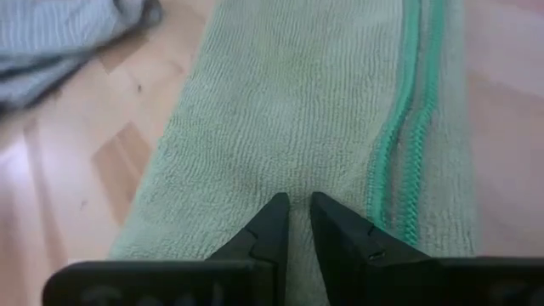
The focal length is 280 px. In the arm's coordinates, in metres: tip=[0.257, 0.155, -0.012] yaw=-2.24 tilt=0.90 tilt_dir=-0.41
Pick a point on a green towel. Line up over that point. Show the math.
Green towel: at (321, 107)
Going straight down, the gripper lands at: (302, 205)
Offset right in the image ≈ 0.013 m
Offset up in the image ≈ 0.048 m
Image right, in the arm's axes = (cos(yaw), sin(yaw)) = (cos(-2.24), sin(-2.24)) = (-0.620, -0.784)
Image up, in the arm's axes = (-sin(yaw), cos(yaw)) = (0.784, -0.620)
Move = offset right × image right + offset up × image up = 0.013 × (-0.620, -0.784) + 0.048 × (0.784, -0.620) = (0.030, -0.040) m
New position = tip + move = (0.257, 0.155) + (0.030, -0.040) = (0.287, 0.115) m
Distance to move = √(0.030² + (-0.040)²) = 0.050 m
Lined up to begin with (within 0.02 m)? 0.050 ≥ 0.02, so no
